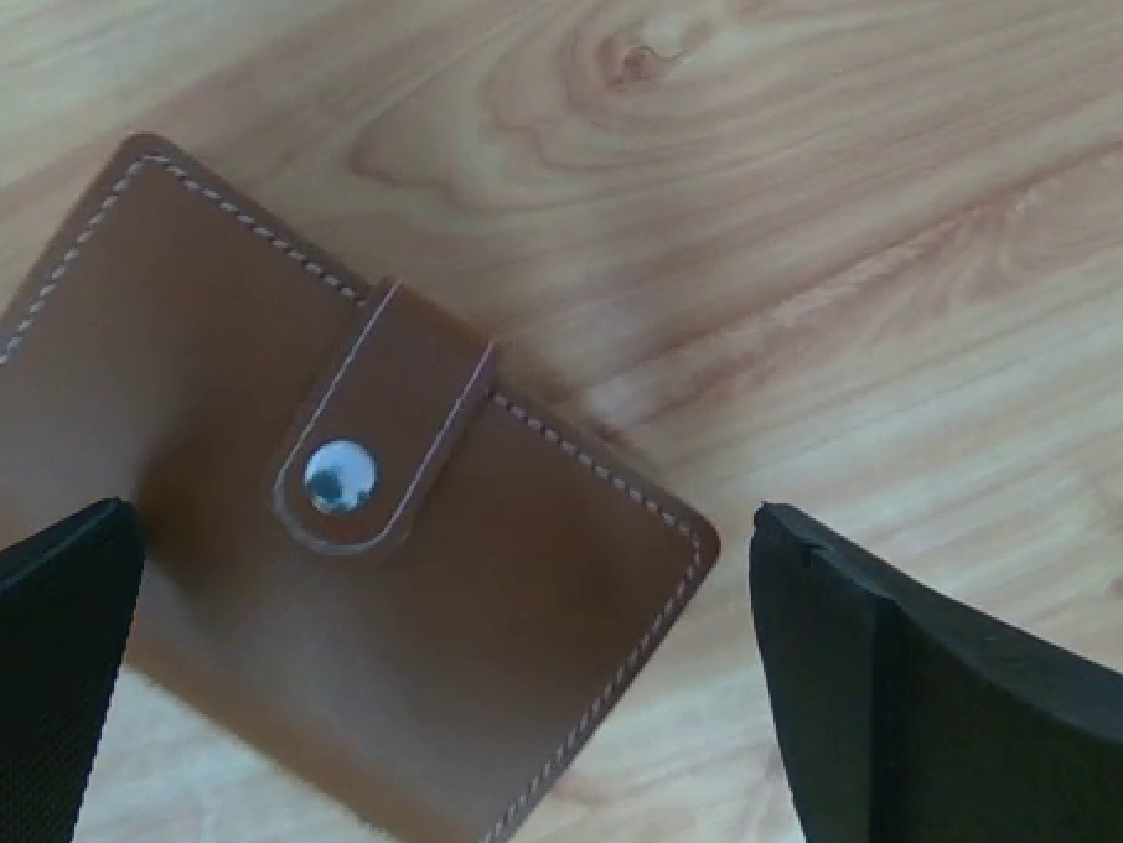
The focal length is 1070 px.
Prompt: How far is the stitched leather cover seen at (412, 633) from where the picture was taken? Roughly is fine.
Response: Approx. 16 centimetres.

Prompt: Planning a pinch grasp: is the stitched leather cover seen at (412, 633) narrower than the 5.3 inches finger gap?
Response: Yes.

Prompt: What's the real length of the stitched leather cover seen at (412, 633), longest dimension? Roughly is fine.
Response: Approx. 11 centimetres.

